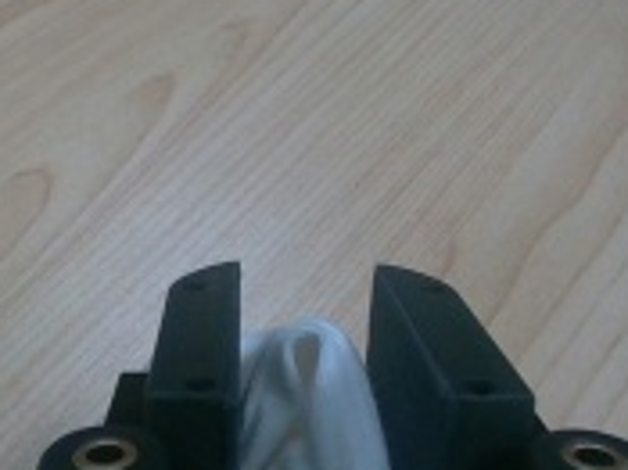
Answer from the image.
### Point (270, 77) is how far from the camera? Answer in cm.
23.1

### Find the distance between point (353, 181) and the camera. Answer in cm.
20.9

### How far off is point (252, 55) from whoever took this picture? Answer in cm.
23.6

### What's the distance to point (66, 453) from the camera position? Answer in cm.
6.7

